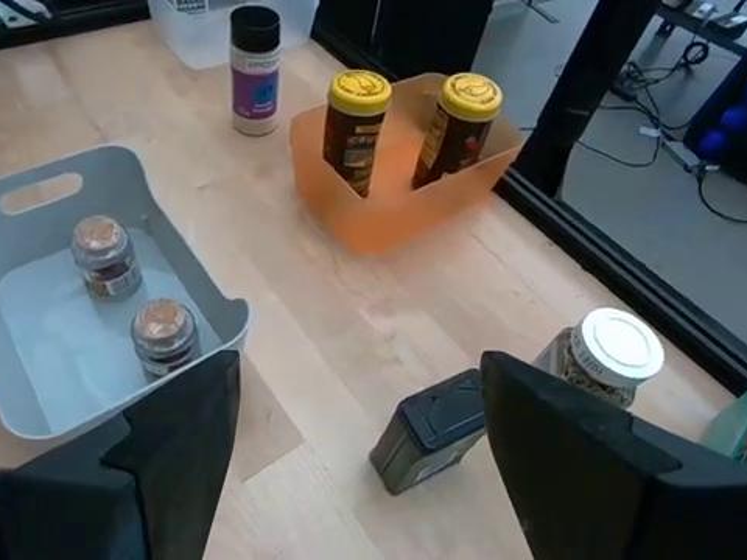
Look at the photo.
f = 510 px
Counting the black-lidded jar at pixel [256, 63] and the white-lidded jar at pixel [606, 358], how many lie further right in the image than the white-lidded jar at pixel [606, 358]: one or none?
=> None
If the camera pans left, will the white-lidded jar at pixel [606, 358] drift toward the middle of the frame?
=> No
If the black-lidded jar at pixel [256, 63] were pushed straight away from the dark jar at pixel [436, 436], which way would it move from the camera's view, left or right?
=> Left
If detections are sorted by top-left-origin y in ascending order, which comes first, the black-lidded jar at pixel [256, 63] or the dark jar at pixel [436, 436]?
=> The black-lidded jar
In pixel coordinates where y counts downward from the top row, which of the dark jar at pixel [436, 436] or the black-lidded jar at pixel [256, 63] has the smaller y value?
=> The black-lidded jar
